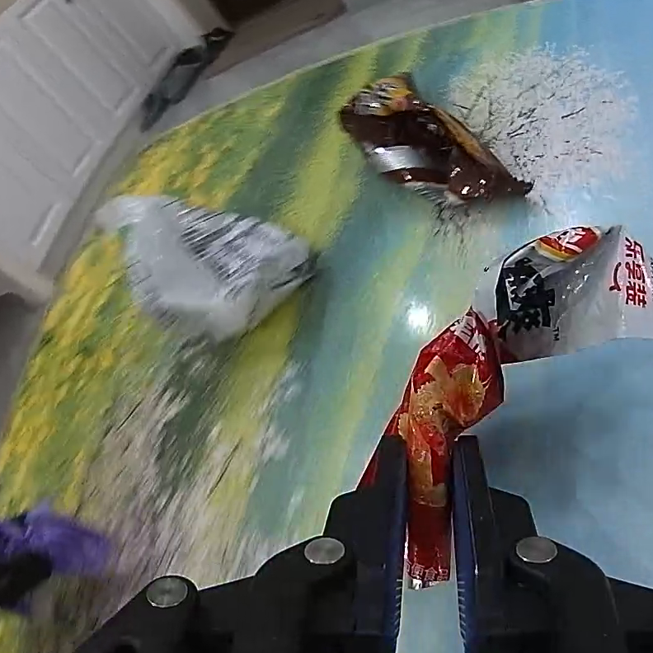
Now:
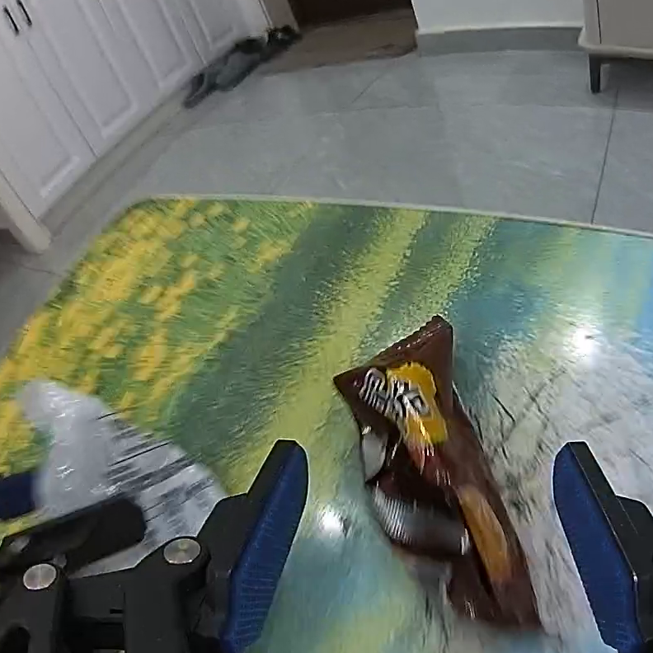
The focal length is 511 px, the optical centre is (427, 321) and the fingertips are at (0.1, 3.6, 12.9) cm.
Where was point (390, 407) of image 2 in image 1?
[377, 101]
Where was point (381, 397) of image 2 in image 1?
[370, 100]
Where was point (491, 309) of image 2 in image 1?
[438, 69]
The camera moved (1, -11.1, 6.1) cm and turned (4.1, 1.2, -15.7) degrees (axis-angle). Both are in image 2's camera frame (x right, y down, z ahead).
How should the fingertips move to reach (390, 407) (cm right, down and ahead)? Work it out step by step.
Match in image 1: (377, 101)
Lens distortion: too large to triangulate
Depth by eye ≈ 15.4 cm
Right of the camera = (x - centre x) * depth / focal length = (390 - 427) * 15.4 / 511 = -1.1 cm
Down from the camera = (y - centre y) * depth / focal length = (407 - 321) * 15.4 / 511 = 2.6 cm
Offset = (right, down, depth) - fingertips = (-1.1, 2.6, 15.4) - (0.1, 3.6, 12.9) = (-1.2, -1.0, 2.5) cm
If I closed now, would that point be between the fingertips? no
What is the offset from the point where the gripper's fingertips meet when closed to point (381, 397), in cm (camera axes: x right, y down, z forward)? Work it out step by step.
Match in image 1: (370, 100)
Lens distortion: too large to triangulate
Depth by eye ≈ 15.7 cm
Right of the camera = (x - centre x) * depth / focal length = (381 - 427) * 15.7 / 511 = -1.4 cm
Down from the camera = (y - centre y) * depth / focal length = (397 - 321) * 15.7 / 511 = 2.3 cm
Offset = (right, down, depth) - fingertips = (-1.4, 2.3, 15.7) - (0.1, 3.6, 12.9) = (-1.5, -1.3, 2.8) cm
If I closed now, would that point be between the fingertips? no
